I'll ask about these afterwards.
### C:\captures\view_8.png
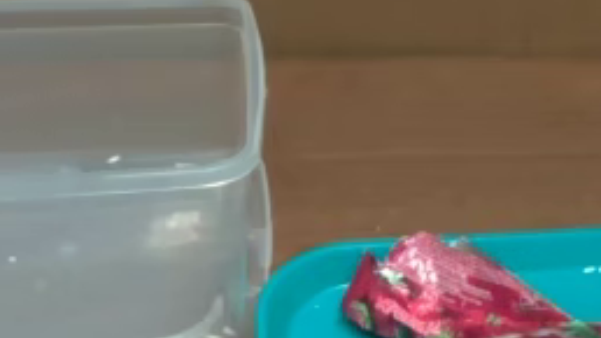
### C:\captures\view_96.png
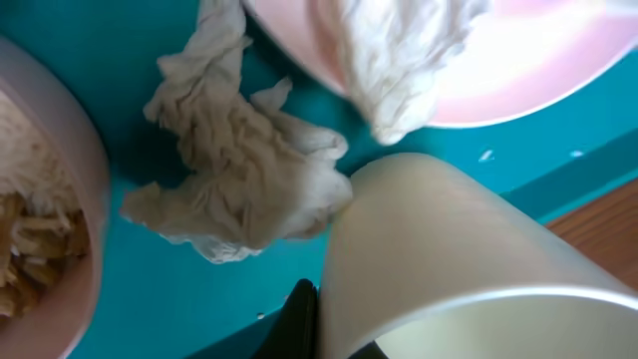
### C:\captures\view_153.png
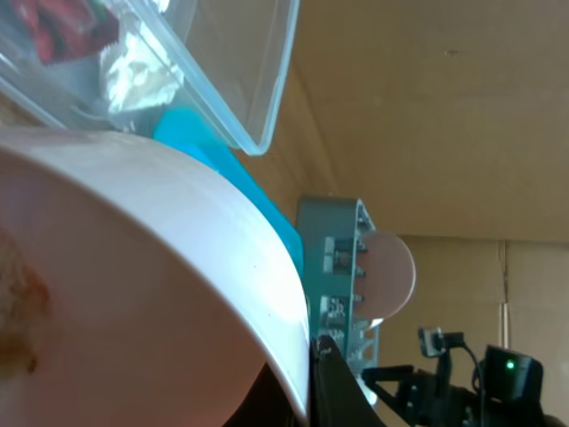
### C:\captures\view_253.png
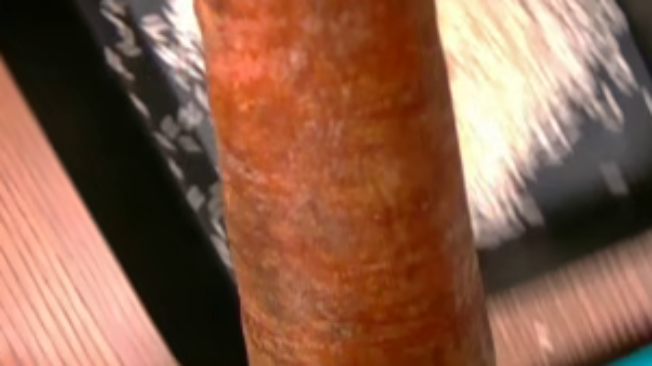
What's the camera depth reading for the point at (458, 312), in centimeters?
~7.2 centimetres
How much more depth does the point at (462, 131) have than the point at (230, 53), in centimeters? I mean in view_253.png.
~15.8 centimetres
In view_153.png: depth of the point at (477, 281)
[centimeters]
~109.6 centimetres
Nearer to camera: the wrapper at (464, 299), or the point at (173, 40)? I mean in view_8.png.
the wrapper at (464, 299)
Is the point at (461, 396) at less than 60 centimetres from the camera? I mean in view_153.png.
yes
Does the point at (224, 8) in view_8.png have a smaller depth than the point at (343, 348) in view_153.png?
yes
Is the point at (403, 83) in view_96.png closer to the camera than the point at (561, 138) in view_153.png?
yes
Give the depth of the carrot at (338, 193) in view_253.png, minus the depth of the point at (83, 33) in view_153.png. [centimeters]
-13.9 centimetres
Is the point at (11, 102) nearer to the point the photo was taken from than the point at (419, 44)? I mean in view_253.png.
no
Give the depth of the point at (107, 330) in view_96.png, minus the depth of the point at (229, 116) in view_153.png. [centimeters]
-5.9 centimetres
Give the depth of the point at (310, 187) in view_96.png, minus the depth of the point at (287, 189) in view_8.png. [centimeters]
-35.3 centimetres
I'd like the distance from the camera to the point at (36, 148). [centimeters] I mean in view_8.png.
~46.3 centimetres
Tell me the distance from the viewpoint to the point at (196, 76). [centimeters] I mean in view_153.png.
~17.2 centimetres
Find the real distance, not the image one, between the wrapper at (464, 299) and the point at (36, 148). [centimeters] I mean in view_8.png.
~27.5 centimetres
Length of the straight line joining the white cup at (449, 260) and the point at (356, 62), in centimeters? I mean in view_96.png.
~5.6 centimetres
